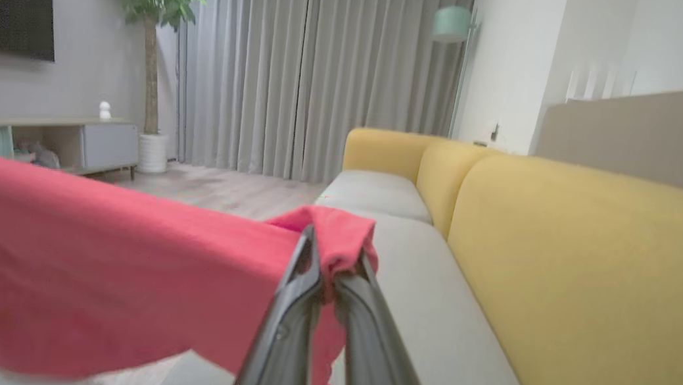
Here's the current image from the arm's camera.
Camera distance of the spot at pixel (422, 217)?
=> 1.49 meters
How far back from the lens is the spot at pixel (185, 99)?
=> 3.57 meters
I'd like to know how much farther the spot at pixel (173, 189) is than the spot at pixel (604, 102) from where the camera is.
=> 1.54 meters
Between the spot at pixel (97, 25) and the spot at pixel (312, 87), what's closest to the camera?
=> the spot at pixel (97, 25)
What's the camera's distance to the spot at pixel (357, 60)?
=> 3.33 meters
